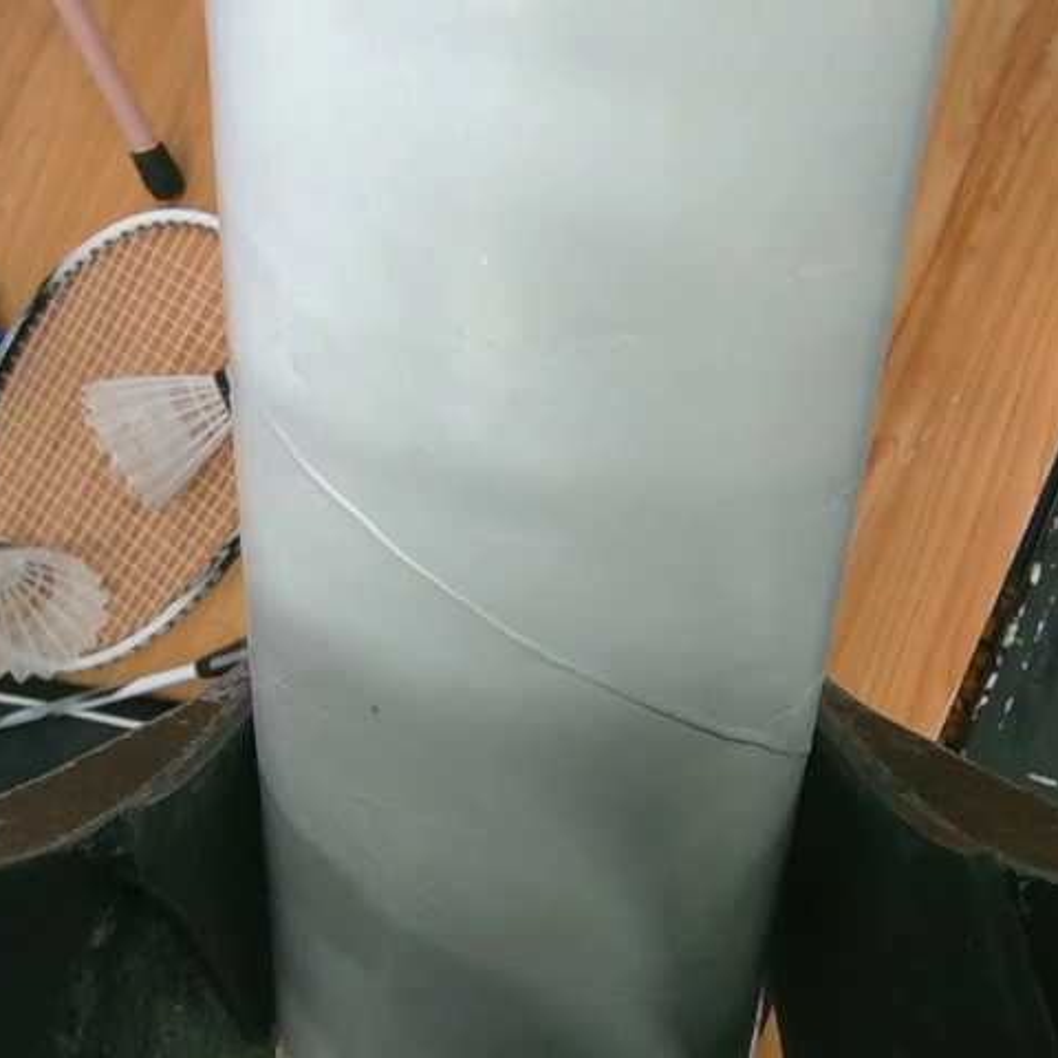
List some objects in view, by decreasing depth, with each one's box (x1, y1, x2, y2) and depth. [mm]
1. badminton racket: [53, 0, 185, 203]; 480 mm
2. pink stick: [53, 0, 159, 154]; 443 mm
3. white shuttlecock: [82, 373, 231, 509]; 414 mm

